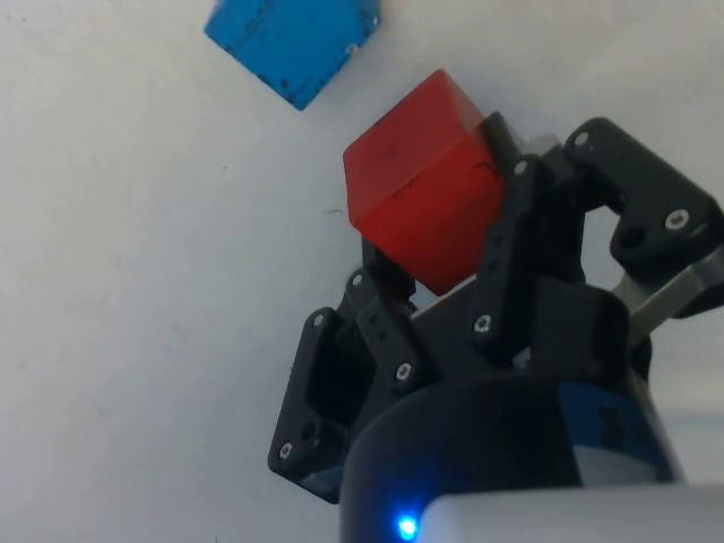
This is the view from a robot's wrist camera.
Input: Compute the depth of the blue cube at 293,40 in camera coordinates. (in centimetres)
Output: That's 26.6 centimetres.
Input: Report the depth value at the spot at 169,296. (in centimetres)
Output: Looks like 40.9 centimetres.
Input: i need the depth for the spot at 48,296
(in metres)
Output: Its depth is about 0.409 metres.
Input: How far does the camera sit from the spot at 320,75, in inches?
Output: Somewhere near 10.8 inches.
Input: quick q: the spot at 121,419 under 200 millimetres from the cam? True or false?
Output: False
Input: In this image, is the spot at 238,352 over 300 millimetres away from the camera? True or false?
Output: True
